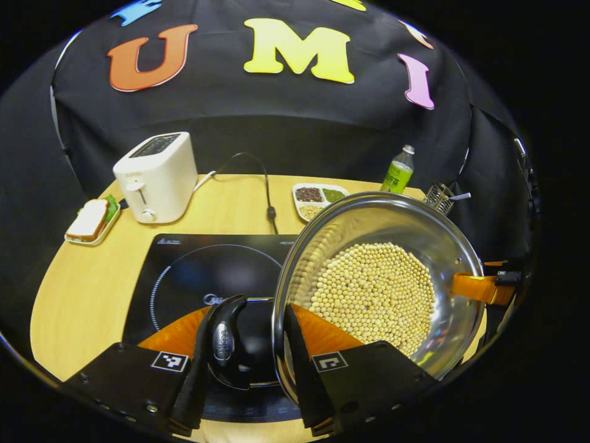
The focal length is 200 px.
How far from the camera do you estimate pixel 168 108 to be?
1.367 feet

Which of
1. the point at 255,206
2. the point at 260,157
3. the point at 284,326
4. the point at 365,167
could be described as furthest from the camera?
the point at 365,167

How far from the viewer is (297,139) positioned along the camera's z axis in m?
0.609

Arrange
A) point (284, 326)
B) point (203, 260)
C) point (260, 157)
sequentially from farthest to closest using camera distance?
point (260, 157) → point (203, 260) → point (284, 326)

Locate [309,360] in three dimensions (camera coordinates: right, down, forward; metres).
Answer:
(0.010, 0.068, 0.067)

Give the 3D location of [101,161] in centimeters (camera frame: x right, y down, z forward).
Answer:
(-69.1, -26.7, 42.5)

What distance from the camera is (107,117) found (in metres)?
0.332

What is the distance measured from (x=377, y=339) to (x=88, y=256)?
0.532 metres

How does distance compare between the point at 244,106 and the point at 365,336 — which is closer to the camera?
the point at 365,336

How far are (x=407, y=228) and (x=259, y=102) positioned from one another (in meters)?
0.552

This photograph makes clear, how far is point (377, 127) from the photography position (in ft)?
1.994

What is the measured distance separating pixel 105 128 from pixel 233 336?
785 millimetres

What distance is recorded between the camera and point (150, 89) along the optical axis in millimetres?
344

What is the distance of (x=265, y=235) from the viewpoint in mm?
329

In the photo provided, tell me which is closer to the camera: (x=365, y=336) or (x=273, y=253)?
(x=365, y=336)

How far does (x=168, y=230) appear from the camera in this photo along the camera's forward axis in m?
0.350

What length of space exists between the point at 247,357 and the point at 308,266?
125 mm

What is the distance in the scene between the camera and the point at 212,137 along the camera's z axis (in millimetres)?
534

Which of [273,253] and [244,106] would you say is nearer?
[273,253]

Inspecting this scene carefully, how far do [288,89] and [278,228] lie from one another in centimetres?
48.2

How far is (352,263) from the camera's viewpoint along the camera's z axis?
215 mm

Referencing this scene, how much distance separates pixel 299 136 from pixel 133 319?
68.4 centimetres

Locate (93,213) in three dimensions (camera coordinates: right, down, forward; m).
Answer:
(-0.459, -0.024, 0.273)
